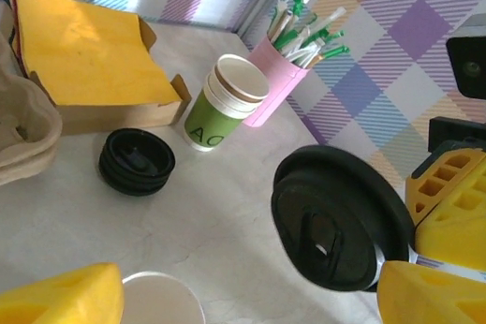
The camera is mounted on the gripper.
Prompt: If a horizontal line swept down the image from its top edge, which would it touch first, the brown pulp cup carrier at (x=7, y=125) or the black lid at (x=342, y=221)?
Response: The brown pulp cup carrier.

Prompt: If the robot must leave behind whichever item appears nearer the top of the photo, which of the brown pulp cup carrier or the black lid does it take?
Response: The black lid.

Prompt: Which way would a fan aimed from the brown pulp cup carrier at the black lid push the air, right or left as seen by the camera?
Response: Right.

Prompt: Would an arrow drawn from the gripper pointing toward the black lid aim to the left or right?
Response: Right.

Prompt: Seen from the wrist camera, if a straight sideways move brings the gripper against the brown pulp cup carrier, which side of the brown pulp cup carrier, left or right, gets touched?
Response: Right.

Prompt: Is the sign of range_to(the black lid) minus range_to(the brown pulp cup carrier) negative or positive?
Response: Negative.

